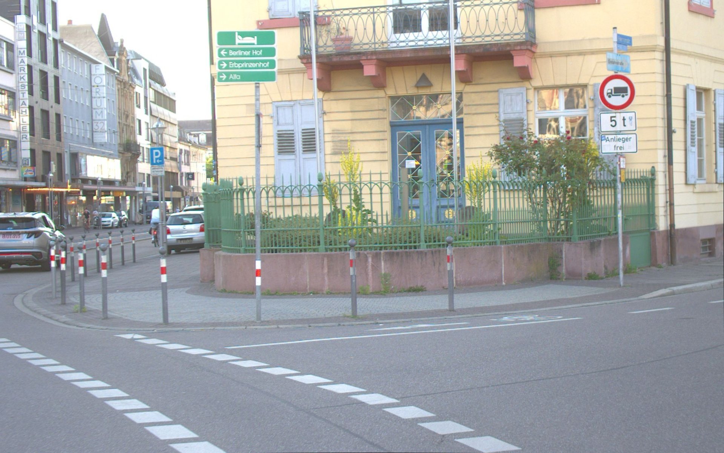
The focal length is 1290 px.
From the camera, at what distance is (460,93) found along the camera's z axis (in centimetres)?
2826

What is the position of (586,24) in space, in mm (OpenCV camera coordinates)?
(4515, -3898, 25674)

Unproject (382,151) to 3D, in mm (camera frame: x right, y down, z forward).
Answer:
(483, -1466, 27040)

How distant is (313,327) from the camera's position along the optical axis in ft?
50.7

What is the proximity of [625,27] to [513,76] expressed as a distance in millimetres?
2401

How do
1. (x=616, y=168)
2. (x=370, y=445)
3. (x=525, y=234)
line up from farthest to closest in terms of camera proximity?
(x=616, y=168)
(x=525, y=234)
(x=370, y=445)

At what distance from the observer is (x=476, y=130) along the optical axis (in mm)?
26436

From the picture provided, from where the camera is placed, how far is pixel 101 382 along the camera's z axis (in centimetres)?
1083

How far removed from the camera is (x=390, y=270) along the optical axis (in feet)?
65.1

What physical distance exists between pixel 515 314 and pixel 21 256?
2117cm

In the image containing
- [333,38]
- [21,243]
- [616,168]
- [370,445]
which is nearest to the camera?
[370,445]

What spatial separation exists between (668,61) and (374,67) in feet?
19.7

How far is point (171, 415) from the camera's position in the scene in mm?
9109

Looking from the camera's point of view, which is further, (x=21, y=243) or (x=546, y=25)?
(x=21, y=243)

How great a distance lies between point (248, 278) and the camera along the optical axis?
2089 cm

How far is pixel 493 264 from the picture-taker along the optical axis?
20.5m

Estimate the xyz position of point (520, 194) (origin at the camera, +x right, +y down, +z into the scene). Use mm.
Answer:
(3276, -552, 26207)

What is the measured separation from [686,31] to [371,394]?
708 inches

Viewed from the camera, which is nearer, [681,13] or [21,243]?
[681,13]

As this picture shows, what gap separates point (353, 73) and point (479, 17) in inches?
114

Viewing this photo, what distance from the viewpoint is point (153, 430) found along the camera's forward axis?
8497mm

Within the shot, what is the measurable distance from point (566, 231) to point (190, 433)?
15.4 m

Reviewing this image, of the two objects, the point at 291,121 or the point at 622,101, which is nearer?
the point at 622,101
